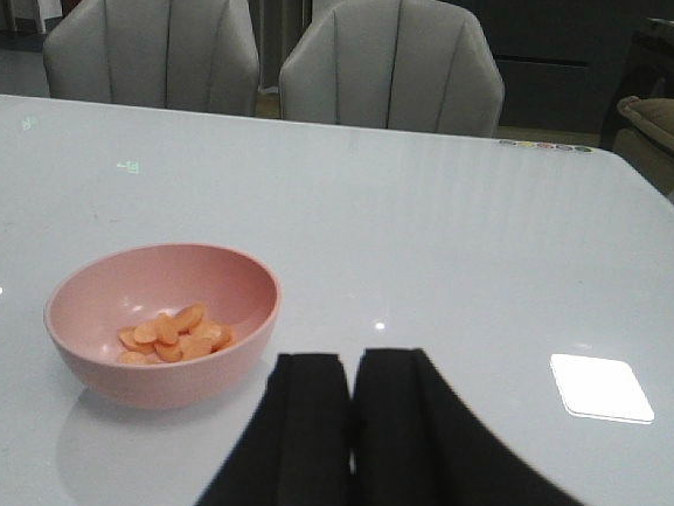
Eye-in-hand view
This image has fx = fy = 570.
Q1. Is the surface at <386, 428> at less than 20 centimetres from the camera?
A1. Yes.

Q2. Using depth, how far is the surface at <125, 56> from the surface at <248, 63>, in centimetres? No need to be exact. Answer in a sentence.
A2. The estimated distance from the surface at <248, 63> to the surface at <125, 56> is 31 centimetres.

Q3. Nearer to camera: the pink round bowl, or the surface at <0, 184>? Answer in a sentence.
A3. Looking at the pink round bowl and the surface at <0, 184>, the camera sits closer to the pink round bowl.

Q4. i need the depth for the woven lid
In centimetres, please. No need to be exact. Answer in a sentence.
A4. This image doesn't seem to have a woven lid in it.

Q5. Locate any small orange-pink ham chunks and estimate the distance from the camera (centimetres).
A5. <173, 334>, 40 centimetres

